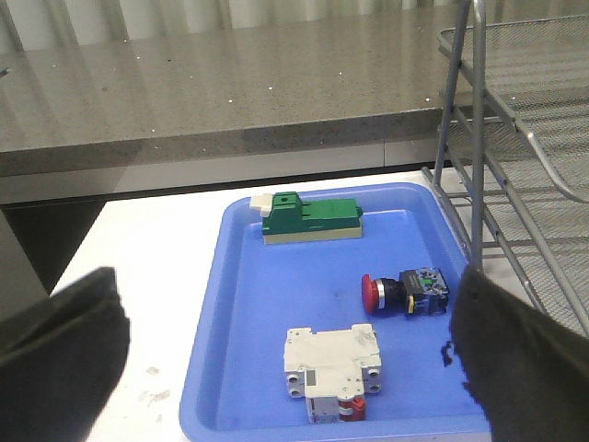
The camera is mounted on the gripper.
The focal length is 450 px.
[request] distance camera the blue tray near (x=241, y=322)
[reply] Approx. 17.4 inches.
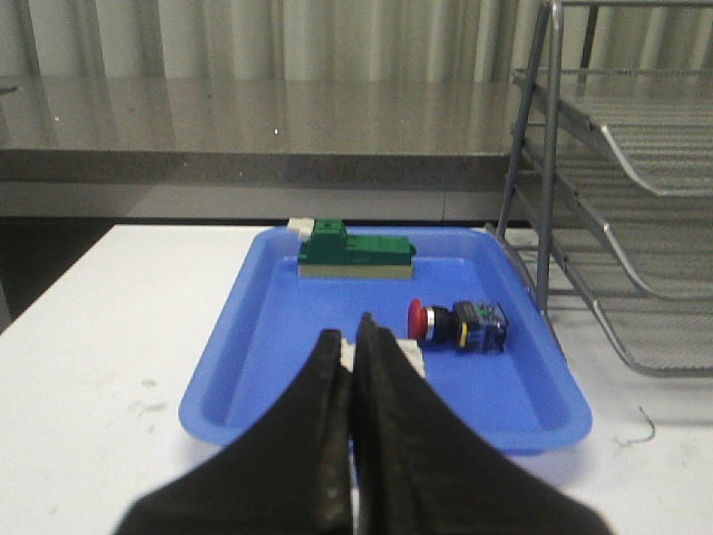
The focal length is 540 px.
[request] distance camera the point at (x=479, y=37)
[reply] Approx. 47.3 inches.
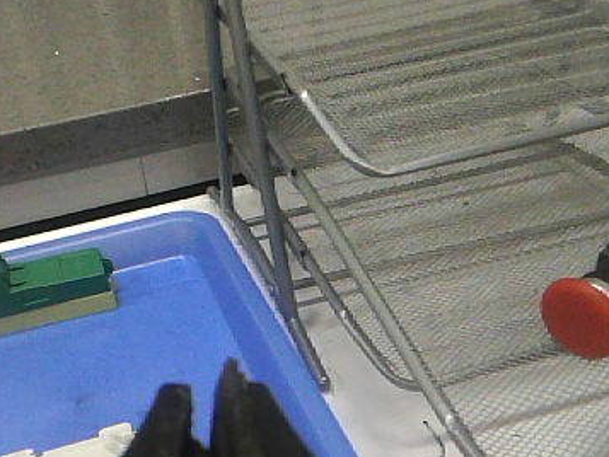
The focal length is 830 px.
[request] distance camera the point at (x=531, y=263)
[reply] Approx. 23.2 inches.
